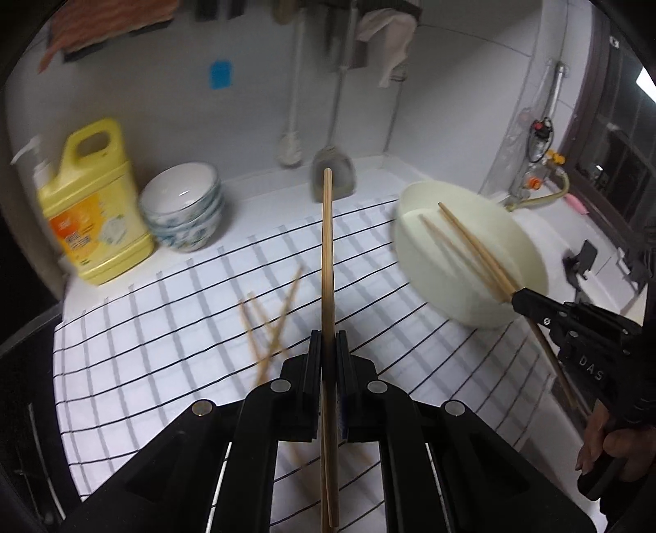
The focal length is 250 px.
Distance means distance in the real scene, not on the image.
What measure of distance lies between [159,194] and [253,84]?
0.721 ft

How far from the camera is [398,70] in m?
0.355

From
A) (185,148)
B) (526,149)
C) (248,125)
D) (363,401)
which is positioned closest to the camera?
(363,401)

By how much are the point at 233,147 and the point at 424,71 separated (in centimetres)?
43.7

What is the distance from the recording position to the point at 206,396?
213 mm

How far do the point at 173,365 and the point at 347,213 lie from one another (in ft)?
1.113

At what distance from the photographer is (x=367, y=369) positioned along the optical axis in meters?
0.086

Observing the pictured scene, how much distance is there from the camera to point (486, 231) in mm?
441

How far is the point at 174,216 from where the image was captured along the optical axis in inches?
10.20

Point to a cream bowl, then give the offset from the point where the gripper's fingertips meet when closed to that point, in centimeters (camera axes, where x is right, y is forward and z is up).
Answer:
(463, 303), offset (16.5, 14.3, -0.1)

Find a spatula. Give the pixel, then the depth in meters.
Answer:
(344, 175), 0.435 meters

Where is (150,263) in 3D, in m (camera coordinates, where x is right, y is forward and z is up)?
(-0.270, 0.313, 0.017)

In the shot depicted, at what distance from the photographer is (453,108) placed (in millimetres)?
386

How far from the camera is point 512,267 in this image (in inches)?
15.02

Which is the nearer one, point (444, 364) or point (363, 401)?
point (363, 401)

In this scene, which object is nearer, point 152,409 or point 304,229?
point 152,409

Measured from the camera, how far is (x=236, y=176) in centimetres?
40.5

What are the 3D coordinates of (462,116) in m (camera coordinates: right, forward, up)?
(0.272, 0.381, 0.319)

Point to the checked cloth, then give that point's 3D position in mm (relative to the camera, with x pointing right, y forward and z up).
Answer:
[163, 349], at (-188, 235, -86)

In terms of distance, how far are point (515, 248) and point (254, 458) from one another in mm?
527

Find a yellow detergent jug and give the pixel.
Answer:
(94, 204)
